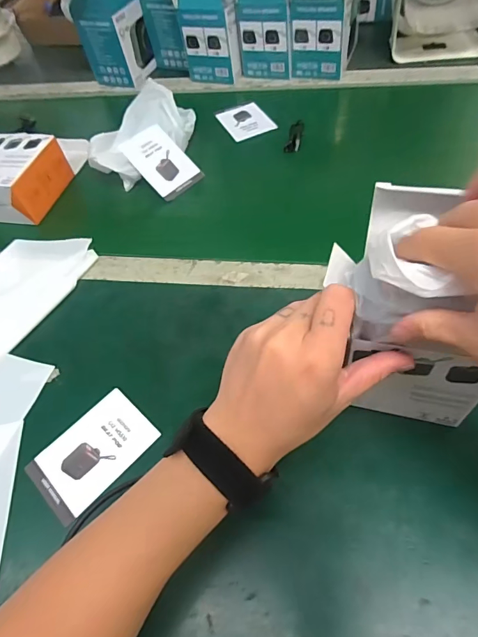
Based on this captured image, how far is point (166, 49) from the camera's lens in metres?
0.759

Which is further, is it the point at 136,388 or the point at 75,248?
the point at 75,248

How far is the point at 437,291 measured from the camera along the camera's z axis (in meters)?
0.192

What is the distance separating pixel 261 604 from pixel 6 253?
0.479 metres

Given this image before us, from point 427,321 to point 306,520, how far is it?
0.176 m

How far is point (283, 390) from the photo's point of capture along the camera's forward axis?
221 mm

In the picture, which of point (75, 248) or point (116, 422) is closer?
point (116, 422)

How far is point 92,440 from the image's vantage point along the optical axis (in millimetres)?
364

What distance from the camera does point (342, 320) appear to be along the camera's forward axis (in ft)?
0.718

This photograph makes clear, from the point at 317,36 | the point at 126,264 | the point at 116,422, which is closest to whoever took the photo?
the point at 116,422

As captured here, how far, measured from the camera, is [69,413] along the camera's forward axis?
0.385 meters

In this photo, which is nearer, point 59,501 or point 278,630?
point 278,630

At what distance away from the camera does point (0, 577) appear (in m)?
0.310

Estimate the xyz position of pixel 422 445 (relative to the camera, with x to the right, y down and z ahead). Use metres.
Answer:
(0.149, 0.103, 0.319)

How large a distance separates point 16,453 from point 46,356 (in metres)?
0.100

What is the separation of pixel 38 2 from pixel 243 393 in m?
1.109

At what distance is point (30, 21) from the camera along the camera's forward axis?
92.7 centimetres

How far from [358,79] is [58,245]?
21.91 inches

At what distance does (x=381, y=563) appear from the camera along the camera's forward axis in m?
0.276

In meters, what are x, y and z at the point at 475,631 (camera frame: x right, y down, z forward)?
(0.152, 0.201, 0.250)

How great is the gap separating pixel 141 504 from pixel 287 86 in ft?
2.361

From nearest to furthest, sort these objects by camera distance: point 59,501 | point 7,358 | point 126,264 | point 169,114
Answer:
point 59,501
point 7,358
point 126,264
point 169,114

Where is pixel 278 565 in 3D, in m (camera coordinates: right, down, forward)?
(0.028, 0.177, 0.285)
